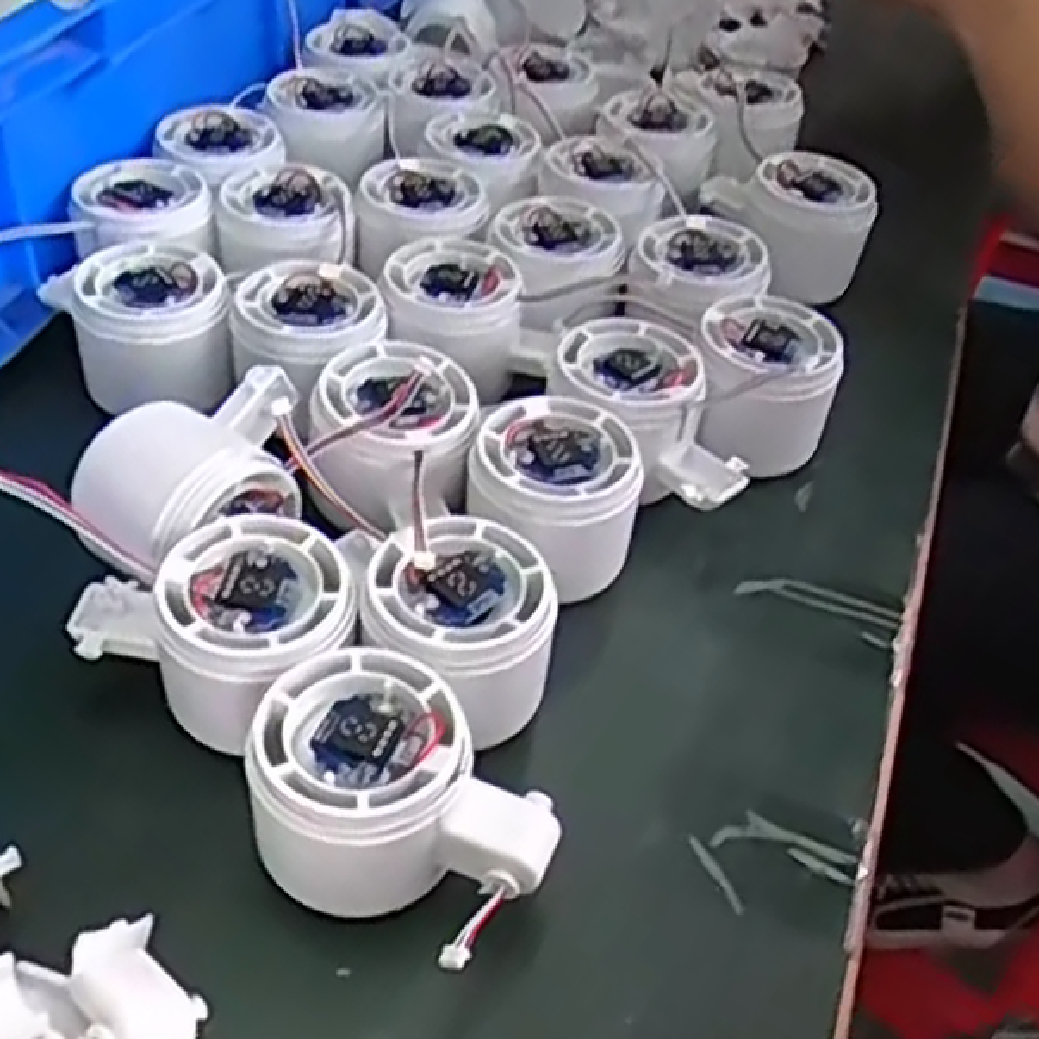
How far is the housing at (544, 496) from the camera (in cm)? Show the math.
Edge pixels: (560, 396), (560, 603)
Actual size ≈ 7.2 cm
Size in the image = 603 - 396 = 207 px
Focal length ≈ 1190 px
Depth = focal length · actual size / size in the image = 1190 · 7.2 / 207 = 41.4 cm
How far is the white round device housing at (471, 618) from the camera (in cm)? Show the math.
Edge pixels: (477, 516), (477, 750)
Actual size ≈ 7.1 cm
Size in the image = 750 - 516 = 234 px
Depth = focal length · actual size / size in the image = 1190 · 7.1 / 234 = 36.1 cm
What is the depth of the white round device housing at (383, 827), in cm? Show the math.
Edge pixels: (267, 689), (492, 915)
Actual size ≈ 8.6 cm
Size in the image = √((492 - 267)² + (915 - 689)²) = 319 px
Depth = focal length · actual size / size in the image = 1190 · 8.6 / 319 = 32.1 cm
